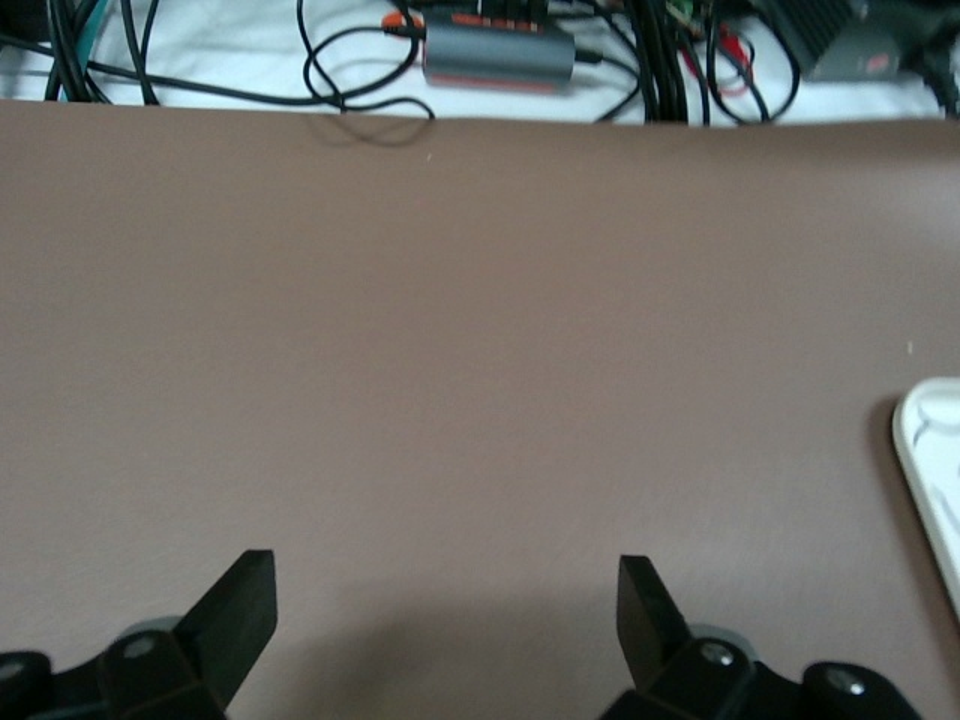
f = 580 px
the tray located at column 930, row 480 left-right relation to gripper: right
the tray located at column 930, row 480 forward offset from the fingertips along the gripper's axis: 0.12 m
